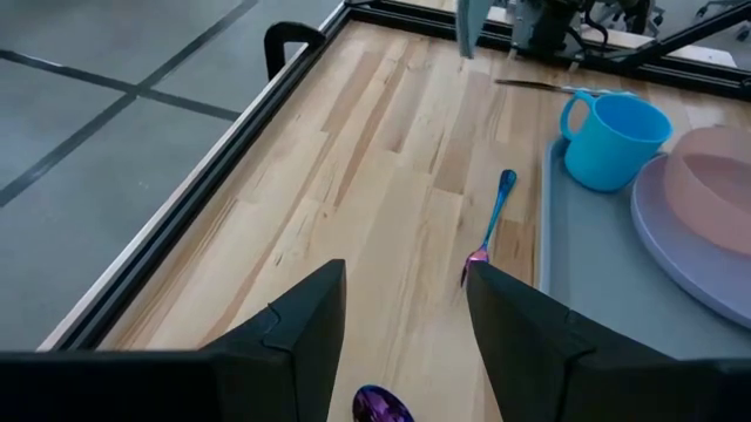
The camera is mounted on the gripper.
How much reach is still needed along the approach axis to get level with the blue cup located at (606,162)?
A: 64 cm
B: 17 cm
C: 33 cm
C
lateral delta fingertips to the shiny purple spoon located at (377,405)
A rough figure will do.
Left: 1 cm.
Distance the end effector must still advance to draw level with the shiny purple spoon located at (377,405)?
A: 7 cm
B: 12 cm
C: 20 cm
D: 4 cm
B
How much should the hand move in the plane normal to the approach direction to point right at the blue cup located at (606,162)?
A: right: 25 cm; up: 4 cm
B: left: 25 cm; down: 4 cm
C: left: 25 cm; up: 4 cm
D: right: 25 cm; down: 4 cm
D
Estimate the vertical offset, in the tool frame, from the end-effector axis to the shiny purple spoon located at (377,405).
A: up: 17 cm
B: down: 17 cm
B
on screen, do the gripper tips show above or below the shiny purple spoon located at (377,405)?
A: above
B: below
A
